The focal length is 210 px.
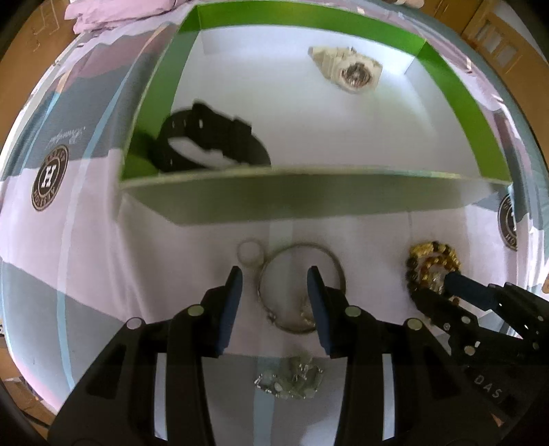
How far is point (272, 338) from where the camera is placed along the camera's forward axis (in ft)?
0.401

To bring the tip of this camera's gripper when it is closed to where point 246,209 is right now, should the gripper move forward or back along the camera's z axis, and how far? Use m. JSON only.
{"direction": "back", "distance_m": 0.018}

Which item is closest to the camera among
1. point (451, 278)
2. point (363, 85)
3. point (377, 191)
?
point (377, 191)

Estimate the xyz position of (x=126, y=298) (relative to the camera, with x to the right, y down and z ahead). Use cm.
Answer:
(-10.5, 5.7, 11.5)

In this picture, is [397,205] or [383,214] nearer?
[397,205]

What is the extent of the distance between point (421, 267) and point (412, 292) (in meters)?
0.022

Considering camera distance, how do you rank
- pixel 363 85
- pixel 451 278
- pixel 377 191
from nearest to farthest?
pixel 377 191
pixel 451 278
pixel 363 85

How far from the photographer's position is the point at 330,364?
0.119 m

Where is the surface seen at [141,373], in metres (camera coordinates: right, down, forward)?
(-0.044, 0.051, 0.045)

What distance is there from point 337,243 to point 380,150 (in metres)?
0.095

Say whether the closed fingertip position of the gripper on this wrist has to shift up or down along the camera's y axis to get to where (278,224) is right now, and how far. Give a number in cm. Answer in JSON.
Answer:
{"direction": "up", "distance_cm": 3.1}

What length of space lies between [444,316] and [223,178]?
148 millimetres

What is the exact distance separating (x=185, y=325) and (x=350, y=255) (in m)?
0.114

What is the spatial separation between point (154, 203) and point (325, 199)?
8.4 cm

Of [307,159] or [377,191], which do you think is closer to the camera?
[377,191]

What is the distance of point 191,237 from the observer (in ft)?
0.441

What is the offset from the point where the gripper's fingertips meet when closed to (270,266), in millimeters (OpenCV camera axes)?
(-2, -4, 4)

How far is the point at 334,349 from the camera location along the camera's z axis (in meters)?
0.065

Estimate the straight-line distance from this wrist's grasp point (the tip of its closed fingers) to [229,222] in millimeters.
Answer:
44

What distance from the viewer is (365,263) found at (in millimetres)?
139

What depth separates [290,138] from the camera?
0.159 meters

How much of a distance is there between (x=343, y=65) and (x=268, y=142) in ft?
0.359

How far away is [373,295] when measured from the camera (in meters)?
0.134

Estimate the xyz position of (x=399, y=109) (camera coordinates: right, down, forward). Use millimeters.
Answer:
(140, -121, 183)

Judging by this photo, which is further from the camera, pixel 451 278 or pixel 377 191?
pixel 451 278

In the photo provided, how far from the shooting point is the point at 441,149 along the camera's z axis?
0.575 feet

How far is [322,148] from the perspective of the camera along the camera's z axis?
15.9cm
